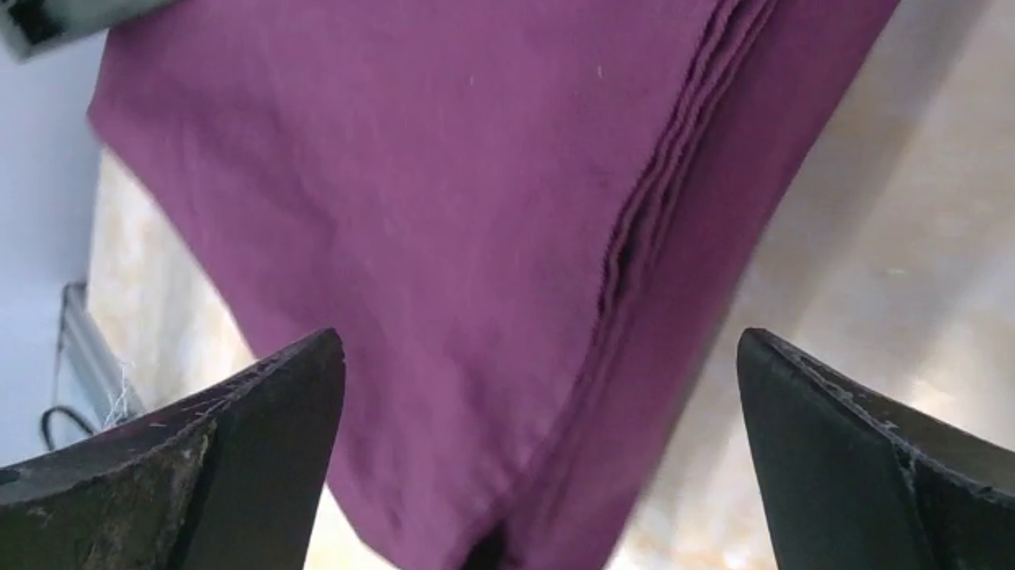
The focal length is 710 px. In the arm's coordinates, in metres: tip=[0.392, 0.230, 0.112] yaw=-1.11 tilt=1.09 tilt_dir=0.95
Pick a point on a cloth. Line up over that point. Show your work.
Cloth: at (465, 115)
Where the gripper would land: (747, 320)
Offset right in the image ≈ -0.079 m
Offset up in the image ≈ 0.067 m
Image right, in the arm's axes = (cos(yaw), sin(yaw)) = (cos(-1.11), sin(-1.11)) = (0.445, -0.896)
Image up, in the arm's axes = (-sin(yaw), cos(yaw)) = (0.896, 0.445)
Move = offset right × image right + offset up × image up = -0.079 × (0.445, -0.896) + 0.067 × (0.896, 0.445) = (0.025, 0.101) m
Target = tip + move = (0.392, 0.230) + (0.025, 0.101) = (0.417, 0.331) m
Distance to move = √(0.025² + 0.101²) = 0.104 m
Lined up before moving (within 0.02 m)? 0.104 ≥ 0.02, so no
